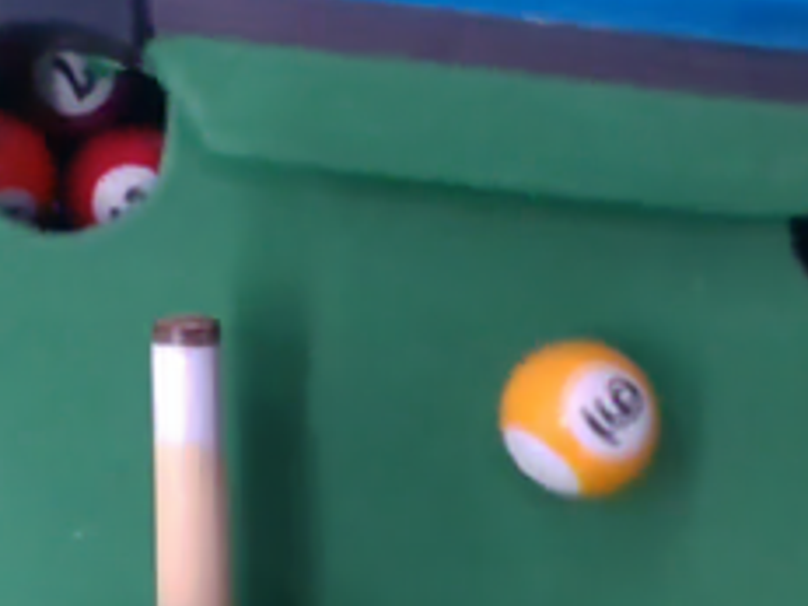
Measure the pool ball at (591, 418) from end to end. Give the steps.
Physical span ≈ 2.5 cm
Opposite edges: (501, 418), (659, 418)
Apparent span = 659 - 501 = 158 px
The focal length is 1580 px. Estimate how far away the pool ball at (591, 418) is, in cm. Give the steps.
Distance from the camera = focal length × physical span / apparent span = 1580 × 2.5 / 158 = 25.0 cm
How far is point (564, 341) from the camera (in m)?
0.28
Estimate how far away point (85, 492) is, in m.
0.28
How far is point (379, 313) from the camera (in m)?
0.28
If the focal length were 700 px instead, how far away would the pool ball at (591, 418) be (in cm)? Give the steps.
Distance from the camera = focal length × physical span / apparent span = 700 × 2.5 / 158 = 11.1 cm
